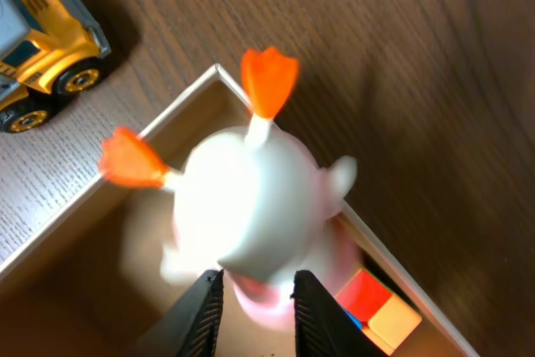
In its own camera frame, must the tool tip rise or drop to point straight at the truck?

up

